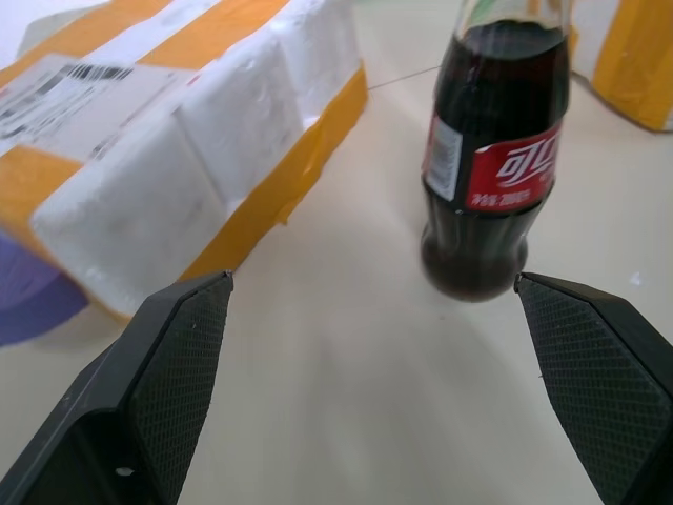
Tell me the distance between the spot at pixel (627, 339) and the spot at pixel (399, 301). I need it in cm.
=> It's about 16.9 centimeters.
How far is the spot at pixel (227, 54) from where the picture was taken (cm)?
=> 22.1 centimeters from the camera.
Looking at this photo, what's the depth of the spot at pixel (399, 301) (cm)?
=> That's 23.5 centimeters.
Could you estimate how far the spot at pixel (551, 76) is from the camera (cm)?
=> The spot at pixel (551, 76) sits about 13.7 centimeters away.
Depth to the spot at pixel (510, 39), please. I need it in cm.
=> I'd say 13.3 centimeters.
How far is the spot at pixel (579, 347) from me, looking through this camera (cm)?
=> 7.6 centimeters from the camera.
